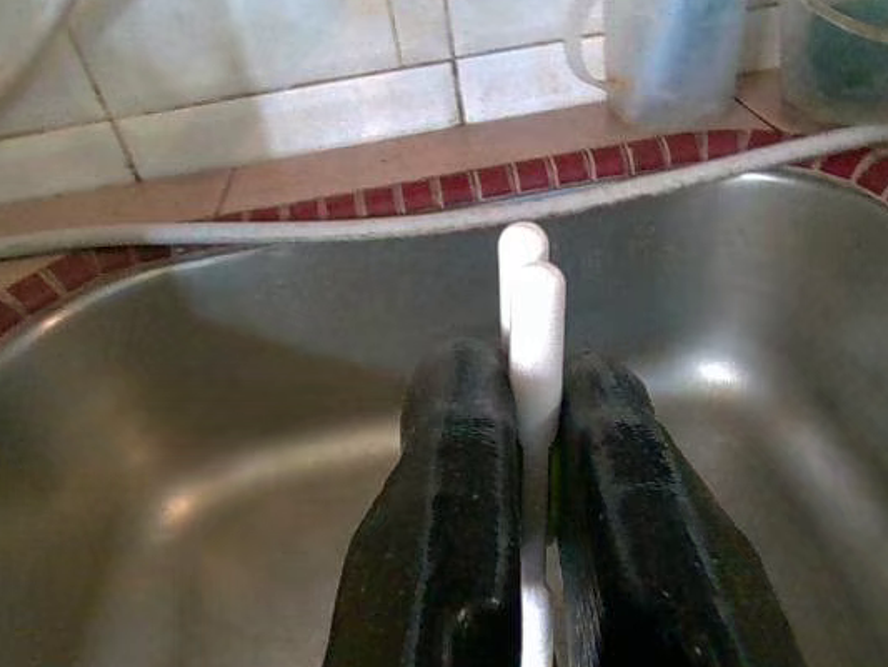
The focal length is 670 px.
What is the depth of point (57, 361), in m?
0.302
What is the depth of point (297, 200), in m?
0.347
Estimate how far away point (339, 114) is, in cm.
37.8
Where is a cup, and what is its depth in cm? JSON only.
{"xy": [673, 9], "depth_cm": 30.9}
